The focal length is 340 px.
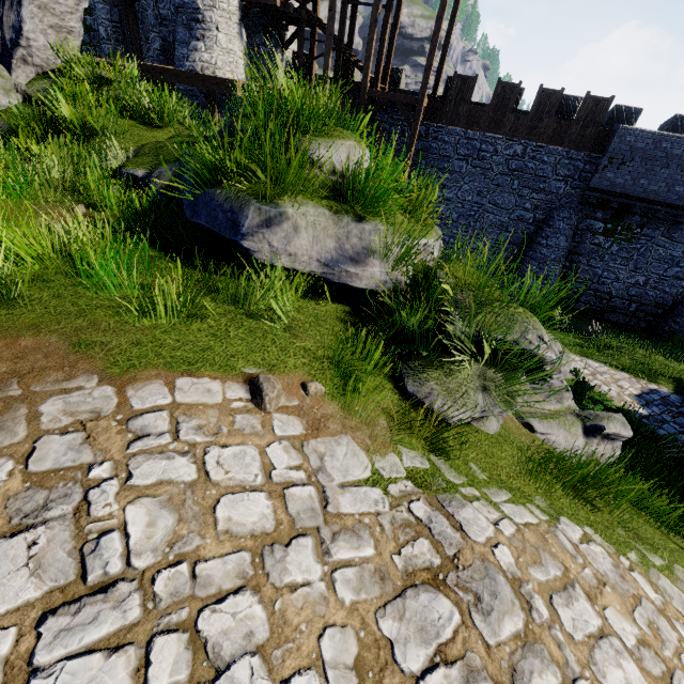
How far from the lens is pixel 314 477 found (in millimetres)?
2393

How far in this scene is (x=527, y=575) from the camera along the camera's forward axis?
2225 mm

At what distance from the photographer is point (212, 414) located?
8.11 feet

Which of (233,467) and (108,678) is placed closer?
(108,678)

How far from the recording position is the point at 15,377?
233 centimetres

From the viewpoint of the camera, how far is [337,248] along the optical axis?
3.97m

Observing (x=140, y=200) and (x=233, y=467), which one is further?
(x=140, y=200)

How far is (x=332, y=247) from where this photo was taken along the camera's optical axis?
3953 mm

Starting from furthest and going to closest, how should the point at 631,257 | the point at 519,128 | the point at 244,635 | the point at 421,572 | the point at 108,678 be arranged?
the point at 631,257, the point at 519,128, the point at 421,572, the point at 244,635, the point at 108,678

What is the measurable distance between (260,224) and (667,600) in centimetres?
482

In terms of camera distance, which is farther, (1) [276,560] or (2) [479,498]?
(2) [479,498]

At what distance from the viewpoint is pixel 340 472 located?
98.9 inches

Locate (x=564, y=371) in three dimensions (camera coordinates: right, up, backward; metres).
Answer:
(2.76, -0.36, -4.23)

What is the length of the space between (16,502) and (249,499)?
1143 mm

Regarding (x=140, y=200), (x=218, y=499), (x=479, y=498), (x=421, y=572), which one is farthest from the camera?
(x=140, y=200)

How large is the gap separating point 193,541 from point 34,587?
2.08 feet

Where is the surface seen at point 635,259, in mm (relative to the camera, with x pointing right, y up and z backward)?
(15427, 4356, -17984)

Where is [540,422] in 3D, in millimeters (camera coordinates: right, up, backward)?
(2892, -1177, -4988)

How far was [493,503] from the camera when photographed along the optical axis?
2.74 meters

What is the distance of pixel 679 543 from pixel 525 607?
11.0 ft

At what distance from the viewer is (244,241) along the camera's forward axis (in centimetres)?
362

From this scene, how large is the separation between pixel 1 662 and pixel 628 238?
23.8 metres

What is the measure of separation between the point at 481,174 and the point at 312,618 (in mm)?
21118
